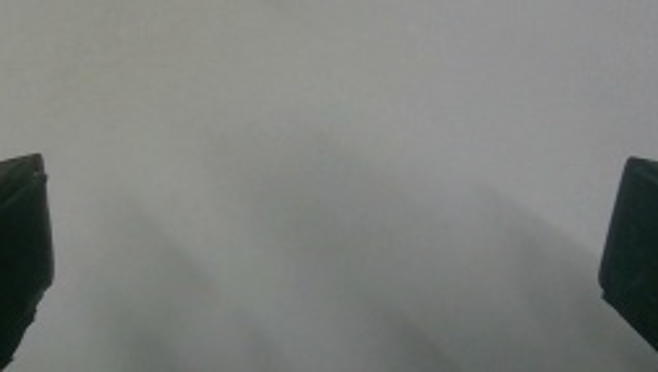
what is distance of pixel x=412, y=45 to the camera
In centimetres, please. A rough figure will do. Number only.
19

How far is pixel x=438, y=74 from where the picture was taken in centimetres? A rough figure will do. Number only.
18

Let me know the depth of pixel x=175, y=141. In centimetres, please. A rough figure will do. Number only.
16

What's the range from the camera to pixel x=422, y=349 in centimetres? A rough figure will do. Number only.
13

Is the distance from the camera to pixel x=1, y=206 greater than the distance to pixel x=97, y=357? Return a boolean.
False

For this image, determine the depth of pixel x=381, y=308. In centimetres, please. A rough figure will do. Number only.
14

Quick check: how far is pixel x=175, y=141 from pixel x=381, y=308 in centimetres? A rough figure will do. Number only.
7

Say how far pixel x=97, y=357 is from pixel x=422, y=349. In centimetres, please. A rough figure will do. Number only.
7

